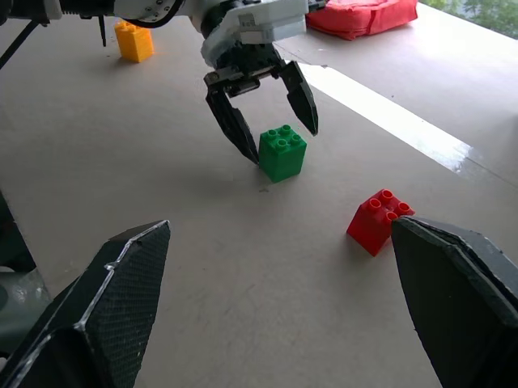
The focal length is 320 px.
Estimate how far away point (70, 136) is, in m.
0.31
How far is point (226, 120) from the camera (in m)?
0.27
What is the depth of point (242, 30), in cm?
22.6
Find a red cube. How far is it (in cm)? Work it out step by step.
Pixel: (379, 221)
Edge pixels: (357, 242), (397, 199)
Size in pixels = sqrt((397 - 357)^2 + (242 - 199)^2) = 59 px
True size: about 4.6 cm
Depth = focal length * true size / size in pixels = 320 * 4.6 / 59 = 24.9 cm
